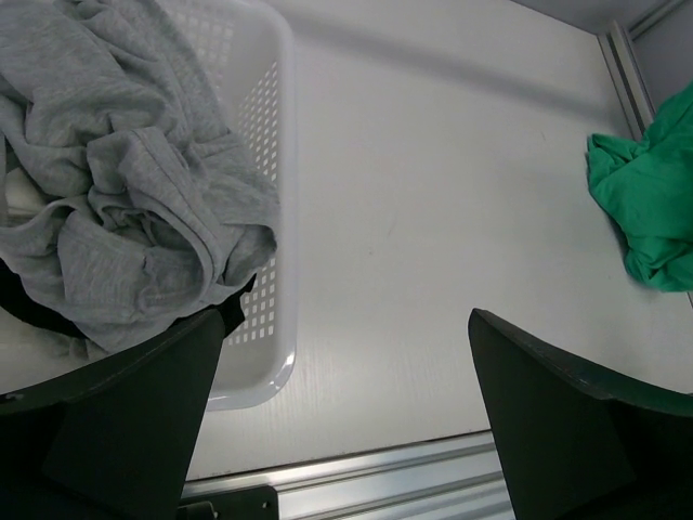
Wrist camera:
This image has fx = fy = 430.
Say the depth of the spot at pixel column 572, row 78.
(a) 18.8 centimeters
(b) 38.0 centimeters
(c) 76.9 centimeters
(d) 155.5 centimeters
c
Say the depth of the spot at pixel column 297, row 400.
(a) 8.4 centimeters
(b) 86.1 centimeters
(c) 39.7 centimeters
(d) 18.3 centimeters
c
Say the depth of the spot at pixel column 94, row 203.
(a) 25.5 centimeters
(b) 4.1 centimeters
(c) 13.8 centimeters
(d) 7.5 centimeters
a
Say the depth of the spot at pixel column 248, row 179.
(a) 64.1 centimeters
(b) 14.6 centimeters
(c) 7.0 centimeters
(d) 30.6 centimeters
d
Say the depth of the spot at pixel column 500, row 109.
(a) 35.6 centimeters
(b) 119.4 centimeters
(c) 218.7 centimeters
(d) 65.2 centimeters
d
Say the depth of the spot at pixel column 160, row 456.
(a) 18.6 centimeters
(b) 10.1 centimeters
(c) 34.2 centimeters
b
